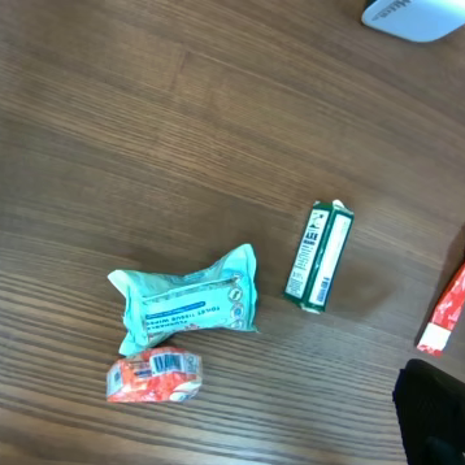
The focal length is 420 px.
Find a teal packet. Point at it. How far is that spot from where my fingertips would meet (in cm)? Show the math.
Where the fingertips would meet: at (186, 383), depth ≈ 9.5 cm
Teal packet: at (204, 299), depth ≈ 33.6 cm
Ahead = object depth − fingertip depth = 33.6 − 9.5 = 24.1 cm
Right of the fingertips ≈ 1.2 cm
Down from the fingertips ≈ 1.8 cm
Straight-line distance = √(ahead² + right² + down²) = √(24.1² + 1.2² + 1.8²) = 24.2 cm
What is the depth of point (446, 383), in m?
0.079
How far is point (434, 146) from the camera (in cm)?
43.6
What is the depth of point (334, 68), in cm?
39.4
